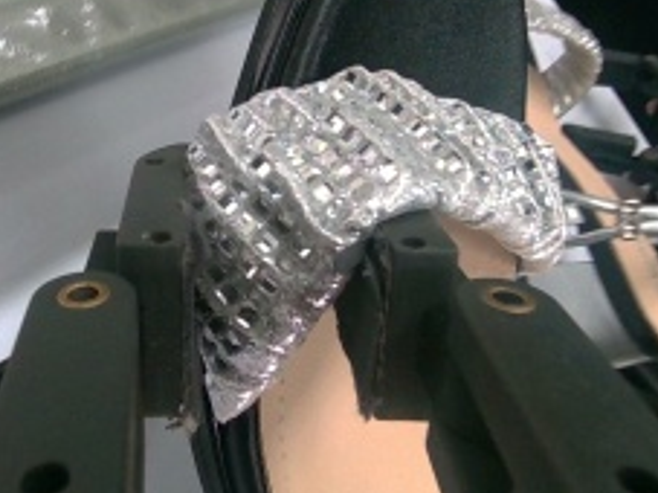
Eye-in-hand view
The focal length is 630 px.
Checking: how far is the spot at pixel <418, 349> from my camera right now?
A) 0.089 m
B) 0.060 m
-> A
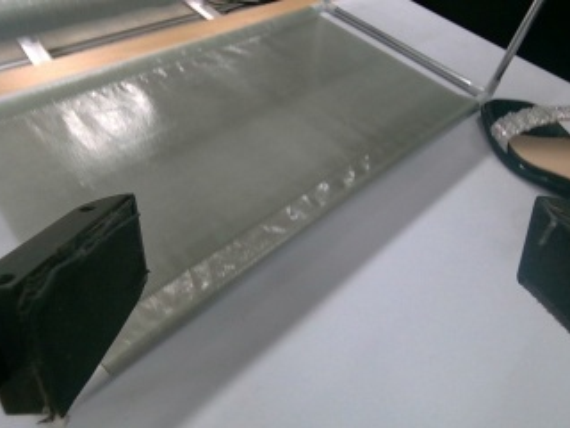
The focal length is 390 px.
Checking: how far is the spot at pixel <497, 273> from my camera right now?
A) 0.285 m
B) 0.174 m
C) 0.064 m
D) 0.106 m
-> A
